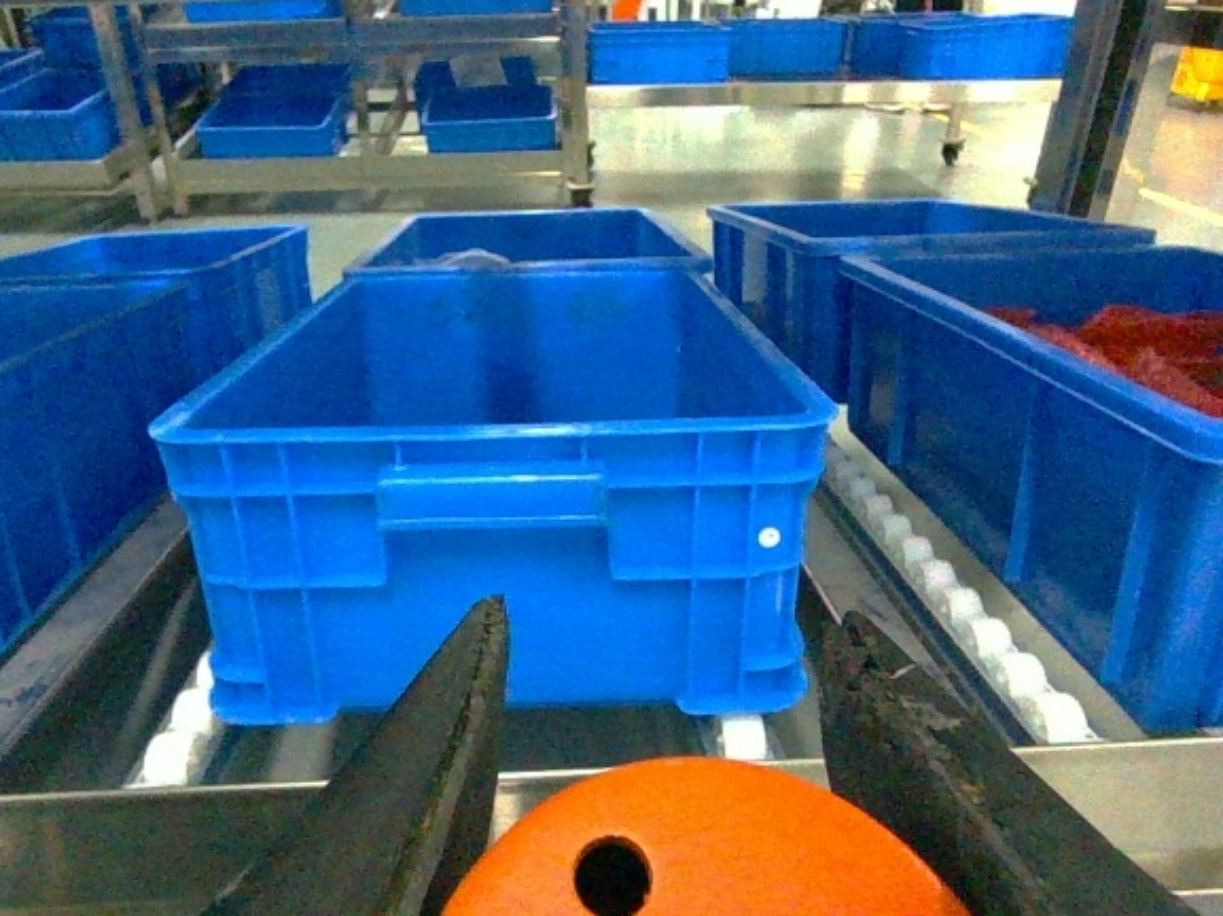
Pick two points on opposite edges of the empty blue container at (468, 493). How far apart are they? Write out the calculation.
Physical size ≈ 29.6 cm
Edge pixels: (178, 500), (812, 486)
Size in pixels = √((812 − 178)² + (500 − 486)²) = 634 px
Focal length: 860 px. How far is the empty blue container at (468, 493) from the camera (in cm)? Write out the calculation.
Depth = focal length × physical size ÷ size in pixels = 860 × 29.6 ÷ 634 = 40.2 cm
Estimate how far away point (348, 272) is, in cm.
80.0
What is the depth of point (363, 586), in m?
0.406
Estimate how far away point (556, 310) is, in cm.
79.0
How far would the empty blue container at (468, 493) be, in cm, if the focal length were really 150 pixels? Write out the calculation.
Depth = focal length × physical size ÷ size in pixels = 150 × 29.6 ÷ 634 = 7.0 cm
